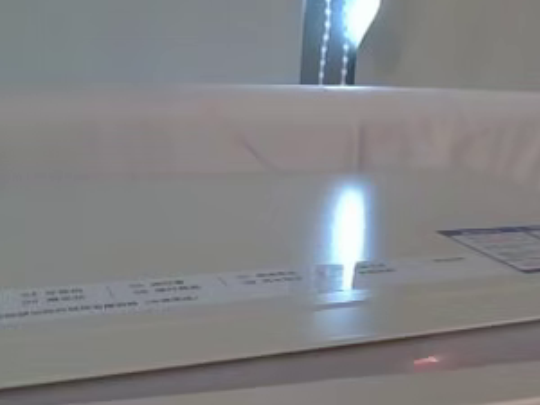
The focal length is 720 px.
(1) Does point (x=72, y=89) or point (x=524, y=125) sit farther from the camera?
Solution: point (x=524, y=125)
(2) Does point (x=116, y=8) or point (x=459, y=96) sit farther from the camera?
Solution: point (x=116, y=8)
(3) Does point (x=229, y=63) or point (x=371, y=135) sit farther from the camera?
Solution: point (x=229, y=63)
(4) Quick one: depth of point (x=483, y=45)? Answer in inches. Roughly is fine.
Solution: 33
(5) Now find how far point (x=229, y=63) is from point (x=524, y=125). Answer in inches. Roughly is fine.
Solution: 12
